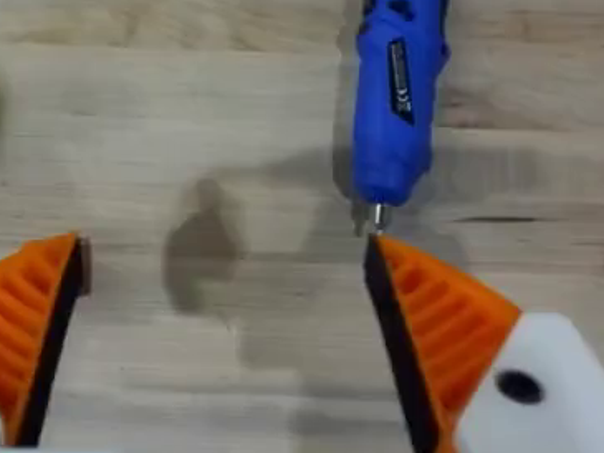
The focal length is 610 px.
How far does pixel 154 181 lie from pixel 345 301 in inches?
5.91

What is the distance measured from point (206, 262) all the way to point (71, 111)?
0.135m

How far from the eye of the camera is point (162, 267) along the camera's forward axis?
0.397 m

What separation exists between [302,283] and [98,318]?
139 millimetres

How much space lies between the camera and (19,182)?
0.384 metres

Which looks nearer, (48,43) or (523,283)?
(48,43)

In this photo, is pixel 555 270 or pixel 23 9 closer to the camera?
pixel 23 9

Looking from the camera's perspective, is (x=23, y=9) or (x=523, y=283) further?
(x=523, y=283)

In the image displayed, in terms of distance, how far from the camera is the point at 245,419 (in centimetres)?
40.7

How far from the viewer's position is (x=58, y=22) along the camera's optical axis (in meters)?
0.383

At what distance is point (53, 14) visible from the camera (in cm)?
38.3

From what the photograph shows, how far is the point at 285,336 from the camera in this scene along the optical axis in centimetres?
40.8

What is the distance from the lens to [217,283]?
1.317 ft

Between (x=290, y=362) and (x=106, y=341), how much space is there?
0.124 meters

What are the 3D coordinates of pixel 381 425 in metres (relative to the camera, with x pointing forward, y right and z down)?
(0.417, 0.052, 0.133)

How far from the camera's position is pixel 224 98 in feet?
1.302

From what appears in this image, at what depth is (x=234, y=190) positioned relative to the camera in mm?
400

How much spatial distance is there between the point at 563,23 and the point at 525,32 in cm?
2.5

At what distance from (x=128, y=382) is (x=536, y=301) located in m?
0.277

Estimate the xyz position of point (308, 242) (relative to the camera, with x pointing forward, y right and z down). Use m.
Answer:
(0.407, 0.004, 0.010)

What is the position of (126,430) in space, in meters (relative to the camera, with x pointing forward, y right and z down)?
(0.399, -0.118, 0.138)
